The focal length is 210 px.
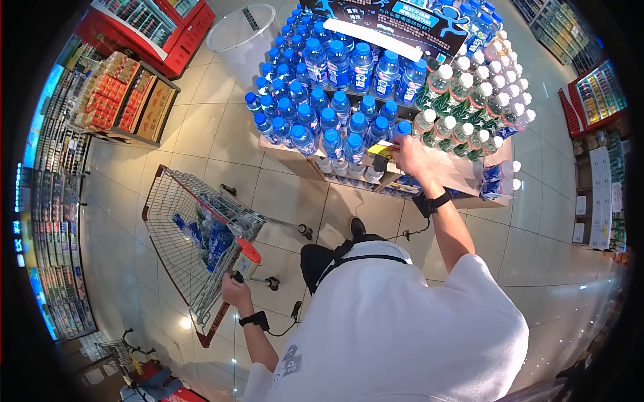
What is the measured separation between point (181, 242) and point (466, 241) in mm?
1366

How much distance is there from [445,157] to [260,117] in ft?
2.396

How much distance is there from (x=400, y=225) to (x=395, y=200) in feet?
0.620

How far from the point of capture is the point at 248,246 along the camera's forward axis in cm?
60.8

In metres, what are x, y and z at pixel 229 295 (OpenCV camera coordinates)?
(-0.299, 0.298, 0.539)

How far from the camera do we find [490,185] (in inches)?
24.81

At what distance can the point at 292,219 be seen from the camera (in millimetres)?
1547

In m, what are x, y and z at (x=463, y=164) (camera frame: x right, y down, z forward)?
(0.580, -0.149, 0.720)

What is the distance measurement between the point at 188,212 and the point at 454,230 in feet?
4.580

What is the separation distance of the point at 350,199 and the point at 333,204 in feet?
0.426

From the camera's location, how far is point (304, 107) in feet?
1.986

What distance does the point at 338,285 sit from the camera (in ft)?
1.303

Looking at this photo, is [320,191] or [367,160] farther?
[320,191]

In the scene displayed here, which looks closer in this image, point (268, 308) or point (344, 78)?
point (344, 78)

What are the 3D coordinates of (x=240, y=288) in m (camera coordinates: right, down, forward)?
(-0.256, 0.269, 0.543)

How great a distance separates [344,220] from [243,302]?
106.0cm

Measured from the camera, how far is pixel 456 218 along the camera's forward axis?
40.1cm

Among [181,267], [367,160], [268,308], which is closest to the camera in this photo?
[367,160]

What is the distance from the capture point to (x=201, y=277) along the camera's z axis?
3.005ft

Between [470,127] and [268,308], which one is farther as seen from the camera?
[268,308]

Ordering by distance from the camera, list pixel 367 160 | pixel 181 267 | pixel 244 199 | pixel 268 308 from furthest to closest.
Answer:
pixel 244 199
pixel 268 308
pixel 181 267
pixel 367 160

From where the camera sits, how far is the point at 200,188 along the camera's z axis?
1.068 metres

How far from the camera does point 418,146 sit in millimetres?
460
